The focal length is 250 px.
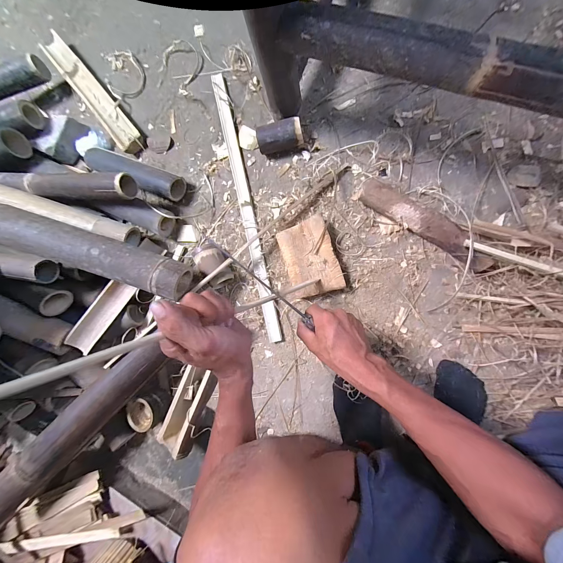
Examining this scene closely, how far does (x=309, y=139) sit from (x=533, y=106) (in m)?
0.394

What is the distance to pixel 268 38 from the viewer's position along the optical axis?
1.321 feet

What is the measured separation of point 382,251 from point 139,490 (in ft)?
2.630

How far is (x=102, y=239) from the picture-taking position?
0.516 meters

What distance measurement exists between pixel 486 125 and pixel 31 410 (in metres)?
1.226

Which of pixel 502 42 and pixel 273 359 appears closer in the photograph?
pixel 502 42

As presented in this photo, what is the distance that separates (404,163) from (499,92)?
21.9cm

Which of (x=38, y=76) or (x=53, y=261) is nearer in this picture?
(x=53, y=261)

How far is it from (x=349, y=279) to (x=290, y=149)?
34.0 cm

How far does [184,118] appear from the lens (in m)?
0.662

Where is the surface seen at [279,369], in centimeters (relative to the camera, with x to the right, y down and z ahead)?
(-0.5, 20.6, 59.1)

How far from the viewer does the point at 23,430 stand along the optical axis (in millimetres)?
615

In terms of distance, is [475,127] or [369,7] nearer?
[475,127]

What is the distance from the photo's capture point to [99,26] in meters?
0.715

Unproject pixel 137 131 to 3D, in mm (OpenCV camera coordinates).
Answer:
(-379, -396, 664)

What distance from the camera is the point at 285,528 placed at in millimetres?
135

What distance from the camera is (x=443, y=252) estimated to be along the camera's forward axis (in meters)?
0.540

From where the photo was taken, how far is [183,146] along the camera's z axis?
26.09 inches

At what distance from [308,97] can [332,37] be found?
25.8 centimetres

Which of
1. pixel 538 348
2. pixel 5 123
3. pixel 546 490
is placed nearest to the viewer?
pixel 546 490

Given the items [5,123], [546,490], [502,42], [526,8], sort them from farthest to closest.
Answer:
[5,123], [526,8], [502,42], [546,490]

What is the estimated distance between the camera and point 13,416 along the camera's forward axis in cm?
59.0

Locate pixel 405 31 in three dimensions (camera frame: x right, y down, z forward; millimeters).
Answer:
(167, -337, 339)
